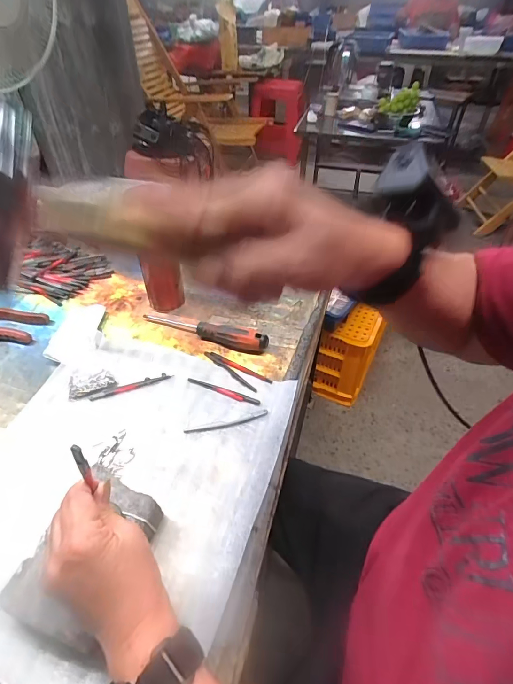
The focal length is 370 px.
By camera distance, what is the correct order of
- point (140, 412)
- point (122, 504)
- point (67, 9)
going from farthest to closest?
point (67, 9), point (140, 412), point (122, 504)

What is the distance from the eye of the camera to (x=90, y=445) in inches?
17.15

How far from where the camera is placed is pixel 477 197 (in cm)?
210.1

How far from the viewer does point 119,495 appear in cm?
35.3

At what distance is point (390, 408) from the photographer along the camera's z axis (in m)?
1.158

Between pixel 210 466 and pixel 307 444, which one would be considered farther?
pixel 307 444

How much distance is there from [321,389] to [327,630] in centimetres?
78.5

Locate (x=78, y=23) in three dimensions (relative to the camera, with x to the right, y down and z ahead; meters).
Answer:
(-0.644, -1.149, 1.348)

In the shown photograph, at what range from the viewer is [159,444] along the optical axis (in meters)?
0.438

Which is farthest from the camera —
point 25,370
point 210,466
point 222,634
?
point 25,370

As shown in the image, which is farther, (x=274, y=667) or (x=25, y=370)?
(x=25, y=370)

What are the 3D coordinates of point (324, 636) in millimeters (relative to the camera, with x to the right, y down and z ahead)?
(69, 298, 377)

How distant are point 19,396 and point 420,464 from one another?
963 millimetres

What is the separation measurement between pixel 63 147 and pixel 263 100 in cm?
134.4

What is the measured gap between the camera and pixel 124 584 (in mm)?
244

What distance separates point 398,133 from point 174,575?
1.608 meters

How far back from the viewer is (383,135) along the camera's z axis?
154.9 cm

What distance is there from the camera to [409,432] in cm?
110.0

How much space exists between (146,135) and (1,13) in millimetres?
538

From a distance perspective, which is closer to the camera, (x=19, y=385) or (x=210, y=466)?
(x=210, y=466)

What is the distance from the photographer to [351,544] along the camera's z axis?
1.435 ft

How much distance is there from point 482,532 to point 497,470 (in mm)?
37

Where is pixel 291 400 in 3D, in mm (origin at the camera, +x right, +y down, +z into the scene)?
(44, 74, 468)
